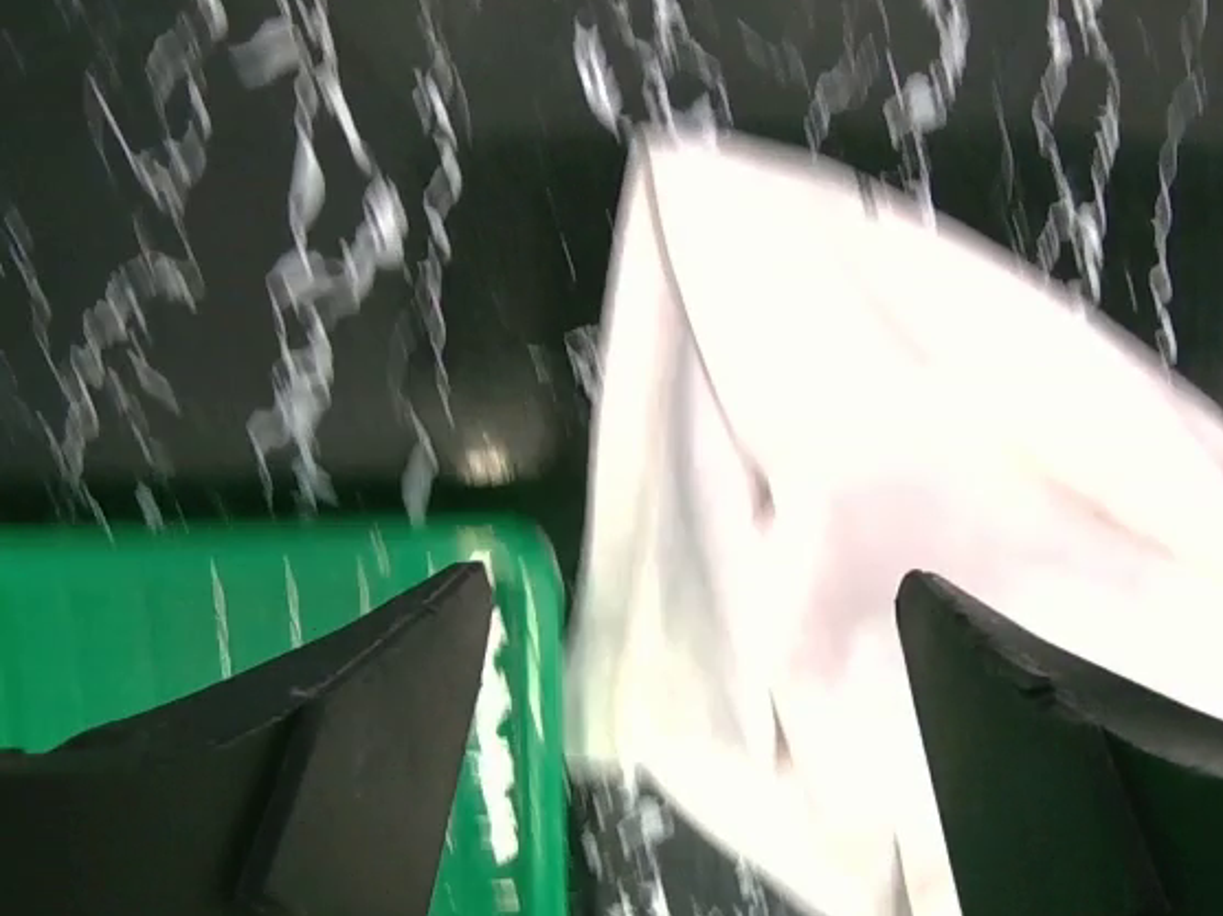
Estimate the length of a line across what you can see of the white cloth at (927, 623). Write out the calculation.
Real size ≈ 26.1 cm
Endpoints: (783, 887), (1097, 314)
Size in the image = √((1097 - 783)² + (887 - 314)²) = 653 px
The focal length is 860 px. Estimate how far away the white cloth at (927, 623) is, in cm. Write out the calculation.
Depth = focal length · real size / size in the image = 860 · 26.1 / 653 = 34.4 cm
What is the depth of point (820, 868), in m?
0.350
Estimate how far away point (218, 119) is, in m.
0.283
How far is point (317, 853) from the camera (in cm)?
8.5
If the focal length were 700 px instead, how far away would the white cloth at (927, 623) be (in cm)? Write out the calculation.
Depth = focal length · real size / size in the image = 700 · 26.1 / 653 = 28.0 cm
